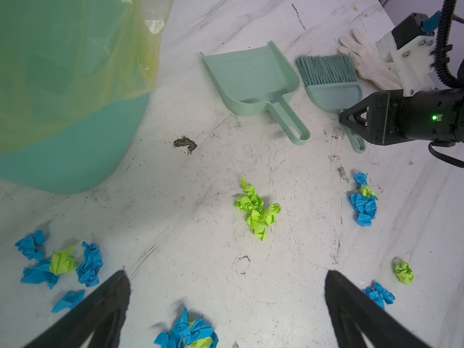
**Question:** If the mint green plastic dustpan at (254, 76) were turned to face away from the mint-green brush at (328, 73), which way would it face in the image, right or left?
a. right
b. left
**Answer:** b

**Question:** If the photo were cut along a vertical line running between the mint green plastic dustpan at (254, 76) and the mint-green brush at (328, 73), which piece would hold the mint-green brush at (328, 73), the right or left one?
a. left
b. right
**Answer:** b

